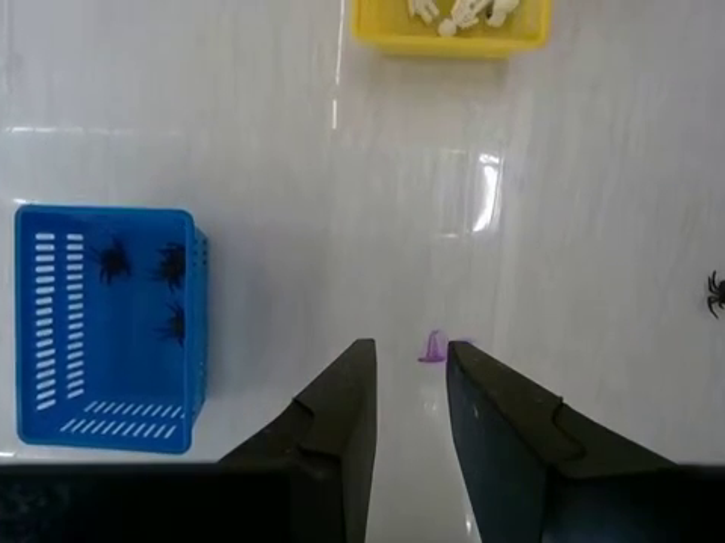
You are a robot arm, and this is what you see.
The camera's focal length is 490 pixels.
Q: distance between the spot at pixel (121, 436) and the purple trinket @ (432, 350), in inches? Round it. Around 8 inches, point to point.
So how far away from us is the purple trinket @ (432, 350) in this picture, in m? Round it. 0.34 meters.
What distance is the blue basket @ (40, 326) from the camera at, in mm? About 318 millimeters from the camera.
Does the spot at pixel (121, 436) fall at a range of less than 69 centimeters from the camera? yep
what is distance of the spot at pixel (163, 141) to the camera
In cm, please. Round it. Close to 35 centimeters.
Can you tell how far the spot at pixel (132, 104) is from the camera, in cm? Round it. About 35 centimeters from the camera.
